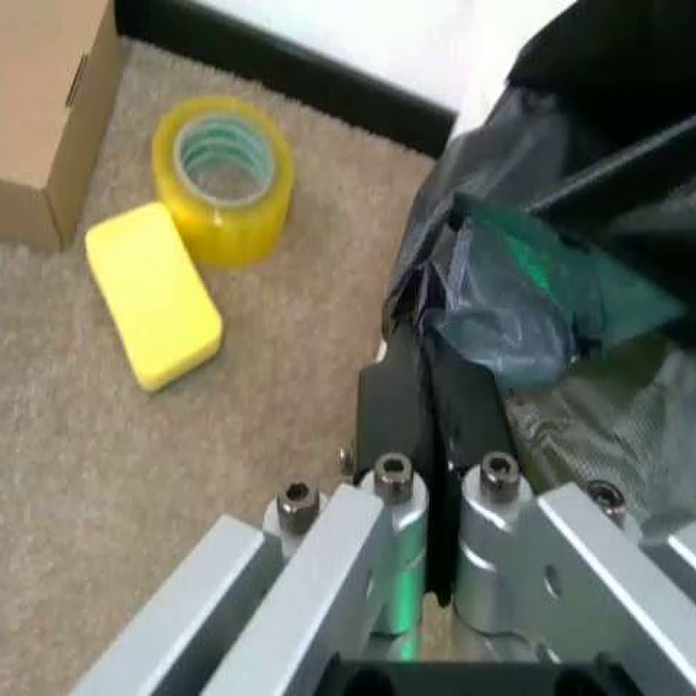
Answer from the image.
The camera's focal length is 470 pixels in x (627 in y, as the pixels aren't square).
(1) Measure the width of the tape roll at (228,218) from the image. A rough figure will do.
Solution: Somewhere near 0.12 meters.
